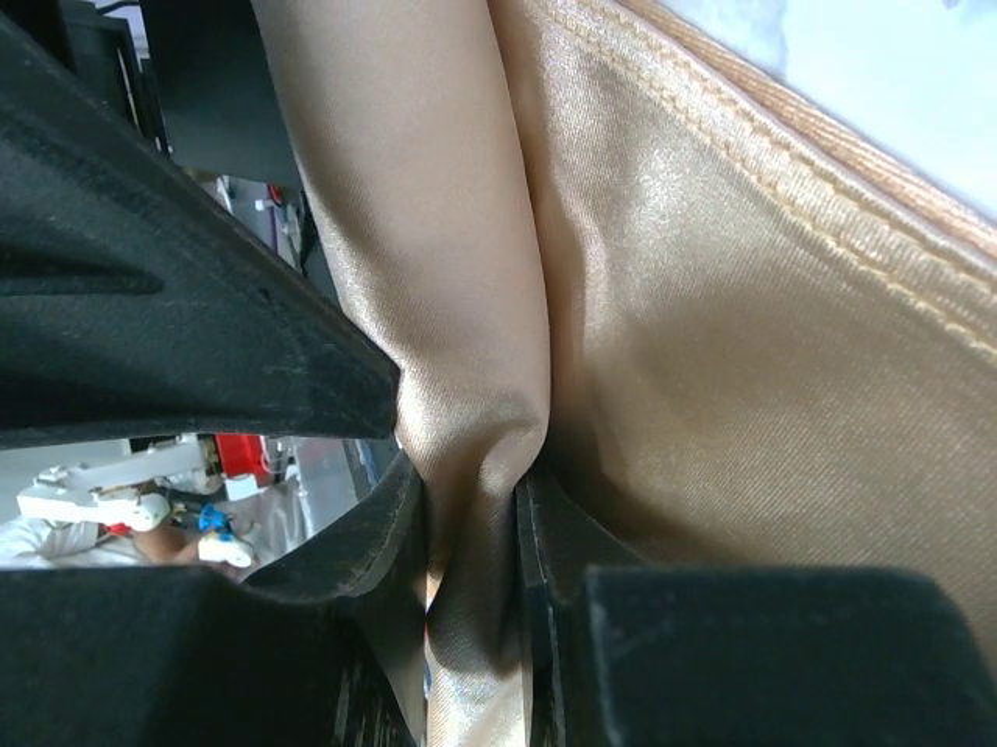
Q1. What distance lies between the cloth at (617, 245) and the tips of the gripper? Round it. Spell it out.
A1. seven centimetres

